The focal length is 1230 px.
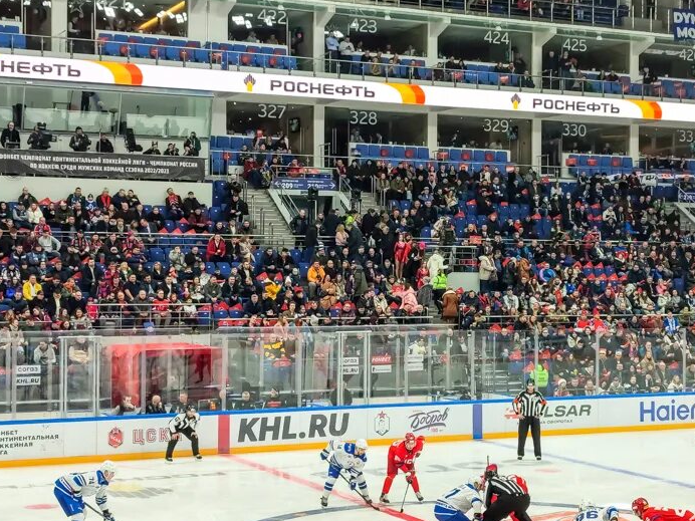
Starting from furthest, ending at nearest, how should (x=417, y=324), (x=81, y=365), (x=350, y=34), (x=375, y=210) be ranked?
(x=350, y=34)
(x=375, y=210)
(x=417, y=324)
(x=81, y=365)

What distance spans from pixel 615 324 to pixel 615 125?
15305 millimetres

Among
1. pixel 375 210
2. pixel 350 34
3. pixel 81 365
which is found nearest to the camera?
pixel 81 365

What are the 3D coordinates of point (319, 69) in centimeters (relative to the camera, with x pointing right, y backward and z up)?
(-81, -3610, 559)

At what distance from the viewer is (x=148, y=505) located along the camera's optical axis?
16942 millimetres

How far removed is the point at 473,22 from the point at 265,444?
65.7 feet

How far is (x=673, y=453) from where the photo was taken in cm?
2160

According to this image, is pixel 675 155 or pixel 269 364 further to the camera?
pixel 675 155

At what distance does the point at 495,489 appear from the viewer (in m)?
13.1

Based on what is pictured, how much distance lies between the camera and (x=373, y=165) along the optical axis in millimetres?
34097

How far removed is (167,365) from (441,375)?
531cm

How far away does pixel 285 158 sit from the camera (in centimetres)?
3469

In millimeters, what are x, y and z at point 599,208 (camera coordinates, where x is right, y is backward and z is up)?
(7229, -35010, 1498)

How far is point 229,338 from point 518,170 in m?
18.9

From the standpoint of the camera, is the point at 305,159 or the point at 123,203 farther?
the point at 305,159

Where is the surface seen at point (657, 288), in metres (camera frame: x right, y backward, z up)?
(7.79, -30.59, -0.71)

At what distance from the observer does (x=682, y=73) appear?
44.2m

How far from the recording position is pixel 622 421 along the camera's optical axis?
987 inches

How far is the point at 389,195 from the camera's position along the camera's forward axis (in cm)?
3268

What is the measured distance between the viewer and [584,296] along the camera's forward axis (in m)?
29.5

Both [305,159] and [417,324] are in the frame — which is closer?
[417,324]

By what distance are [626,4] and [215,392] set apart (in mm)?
24838

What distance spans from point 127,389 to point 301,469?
3.59m
